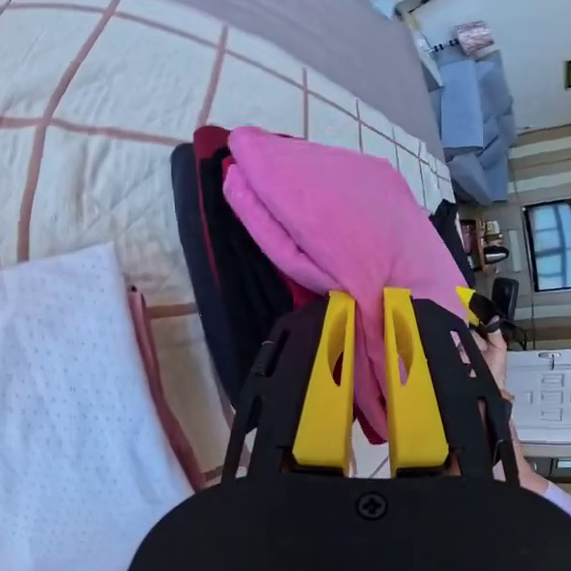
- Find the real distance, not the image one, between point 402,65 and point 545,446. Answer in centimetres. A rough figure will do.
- About 291cm.
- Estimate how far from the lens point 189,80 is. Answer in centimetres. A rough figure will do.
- About 22cm.
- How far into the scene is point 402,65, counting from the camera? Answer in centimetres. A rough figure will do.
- About 74cm.
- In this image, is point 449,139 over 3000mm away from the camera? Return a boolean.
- False
